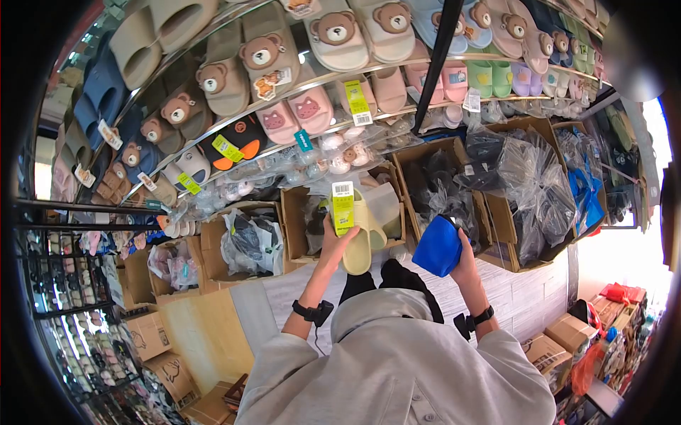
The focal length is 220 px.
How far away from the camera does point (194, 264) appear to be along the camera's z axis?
107.5 centimetres

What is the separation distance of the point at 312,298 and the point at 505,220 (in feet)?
2.603

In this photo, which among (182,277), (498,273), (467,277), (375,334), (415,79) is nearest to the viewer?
(375,334)

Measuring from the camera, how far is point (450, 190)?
1.007m

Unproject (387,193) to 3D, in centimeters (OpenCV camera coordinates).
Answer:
(17.7, -10.2, 89.6)

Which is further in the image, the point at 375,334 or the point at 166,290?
the point at 166,290

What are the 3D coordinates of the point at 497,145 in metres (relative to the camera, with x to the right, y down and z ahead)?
(0.551, -0.263, 0.615)

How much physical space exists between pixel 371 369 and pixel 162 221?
1.268m

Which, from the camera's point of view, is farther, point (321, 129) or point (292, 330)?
point (321, 129)

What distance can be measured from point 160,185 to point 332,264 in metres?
0.810

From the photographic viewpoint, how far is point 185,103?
35.2 cm

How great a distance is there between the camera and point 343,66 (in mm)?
375

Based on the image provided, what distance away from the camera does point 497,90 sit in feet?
1.776

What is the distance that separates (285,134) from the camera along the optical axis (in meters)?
0.649

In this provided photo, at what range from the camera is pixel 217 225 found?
4.199 feet

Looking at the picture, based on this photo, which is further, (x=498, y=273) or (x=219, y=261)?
(x=498, y=273)

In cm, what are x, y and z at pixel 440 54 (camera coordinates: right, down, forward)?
(20.7, -35.7, 33.9)

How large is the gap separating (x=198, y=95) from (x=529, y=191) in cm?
106.7

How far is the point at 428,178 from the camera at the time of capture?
0.961 m

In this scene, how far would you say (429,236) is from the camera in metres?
0.526

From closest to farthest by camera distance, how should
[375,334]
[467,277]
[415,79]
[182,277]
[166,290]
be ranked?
1. [375,334]
2. [467,277]
3. [415,79]
4. [182,277]
5. [166,290]

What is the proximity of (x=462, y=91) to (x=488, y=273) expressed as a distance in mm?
1429

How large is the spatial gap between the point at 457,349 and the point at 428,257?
10.30 inches
